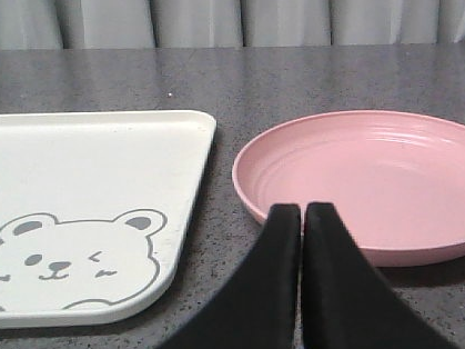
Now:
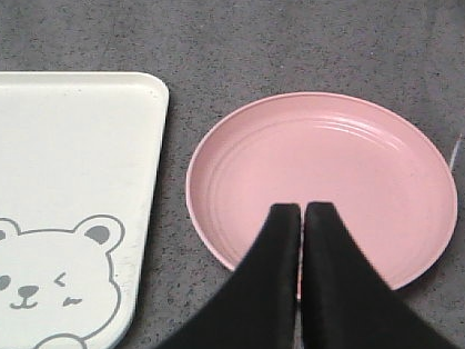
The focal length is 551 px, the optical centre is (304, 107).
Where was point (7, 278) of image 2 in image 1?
[38, 256]
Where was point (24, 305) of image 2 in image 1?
[54, 276]
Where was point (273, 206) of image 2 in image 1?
on the gripper
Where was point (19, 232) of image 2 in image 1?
[56, 223]
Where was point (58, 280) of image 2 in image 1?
[92, 257]
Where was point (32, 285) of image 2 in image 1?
[65, 261]
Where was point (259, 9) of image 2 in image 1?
[303, 78]
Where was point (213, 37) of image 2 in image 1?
[260, 95]
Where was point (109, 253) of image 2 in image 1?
[149, 237]
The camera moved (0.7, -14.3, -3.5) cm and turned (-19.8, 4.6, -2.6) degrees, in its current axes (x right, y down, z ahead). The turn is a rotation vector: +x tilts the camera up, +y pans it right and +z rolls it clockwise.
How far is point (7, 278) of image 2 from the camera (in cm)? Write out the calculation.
Same point in image 1: (38, 256)
Lens distortion: small
With the camera's turn undone = (38, 256) rotated by (19.8, -4.6, 2.6) degrees = (-13, 51)
Parallax in y = 51 − 278 = -227 px
Pixels from centre = 51 − 107 = -56 px
Depth = (focal length × move down − pixels from centre × move ahead) / parallax = (551 × (-14.3) − (-56) × (-3.5)) / (-227) = (-7879.3 − 196) / (-227) = -8075.3 / (-227) = 35.6 cm
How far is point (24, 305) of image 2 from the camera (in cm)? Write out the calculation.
Same point in image 1: (54, 276)
Lens distortion: small
With the camera's turn undone = (54, 276) rotated by (19.8, -4.6, 2.6) degrees = (7, 71)
Parallax in y = 71 − 305 = -234 px
Pixels from centre = 71 − 107 = -36 px
Depth = (focal length × move down − pixels from centre × move ahead) / parallax = (551 × (-14.3) − (-36) × (-3.5)) / (-234) = (-7879.3 − 126) / (-234) = -8005.3 / (-234) = 34.2 cm
